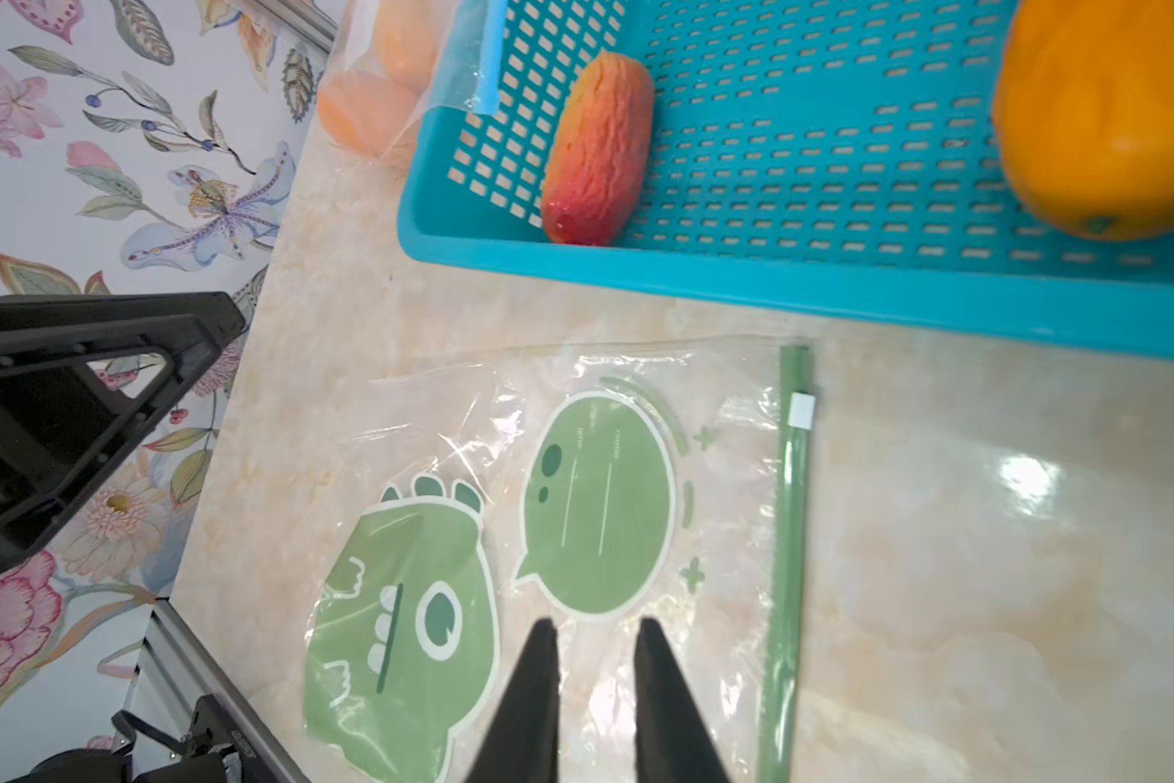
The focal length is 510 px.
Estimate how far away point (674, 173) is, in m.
0.299
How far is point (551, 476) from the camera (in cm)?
30.8
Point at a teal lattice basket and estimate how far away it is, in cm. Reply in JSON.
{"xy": [828, 198], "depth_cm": 24.3}
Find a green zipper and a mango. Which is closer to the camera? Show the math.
Green zipper: pixel (783, 640), depth ≈ 21.4 cm
Mango: pixel (602, 138), depth ≈ 27.3 cm
Comparison: 21.4 < 27.3
Answer: green zipper
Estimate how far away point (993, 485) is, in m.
0.186
